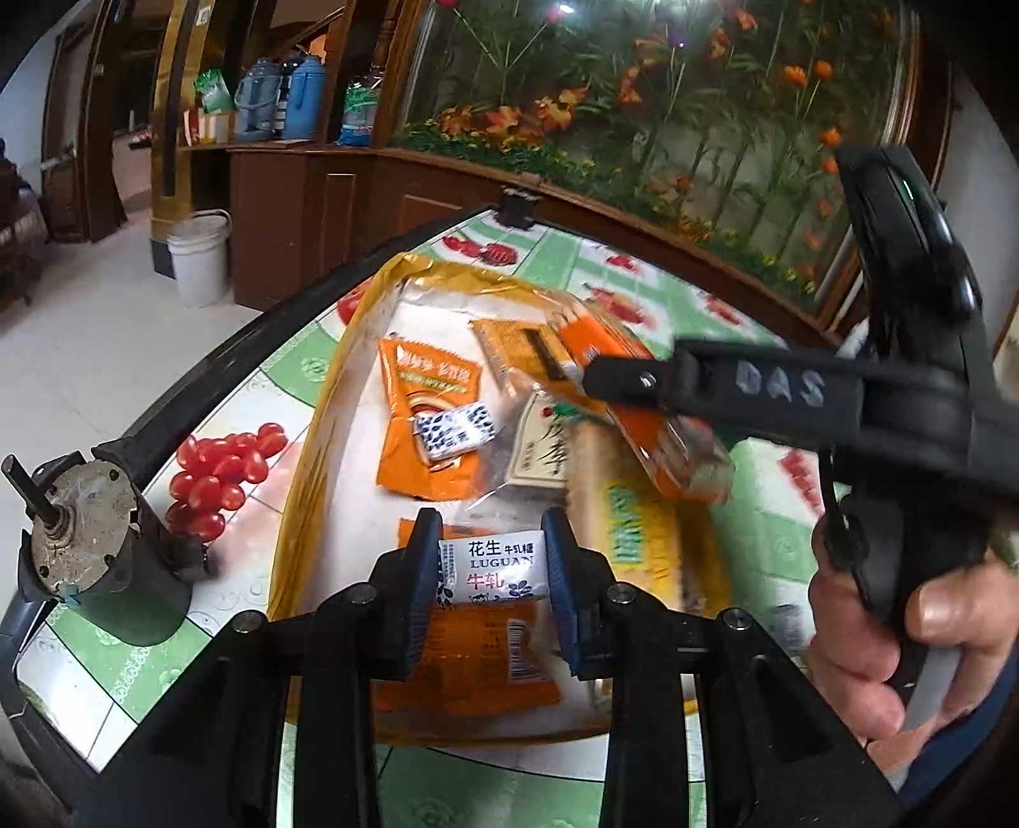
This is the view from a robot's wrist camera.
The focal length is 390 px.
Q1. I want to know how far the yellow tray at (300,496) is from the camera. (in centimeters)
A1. About 12.4 cm

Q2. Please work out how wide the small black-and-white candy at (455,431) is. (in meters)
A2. About 0.022 m

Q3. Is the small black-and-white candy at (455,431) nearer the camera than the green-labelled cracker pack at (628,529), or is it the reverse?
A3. The green-labelled cracker pack

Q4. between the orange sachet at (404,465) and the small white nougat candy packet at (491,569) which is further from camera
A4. The orange sachet

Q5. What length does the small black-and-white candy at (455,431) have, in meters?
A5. About 0.038 m

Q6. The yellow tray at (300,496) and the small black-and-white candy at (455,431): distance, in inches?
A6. About 3.2 in

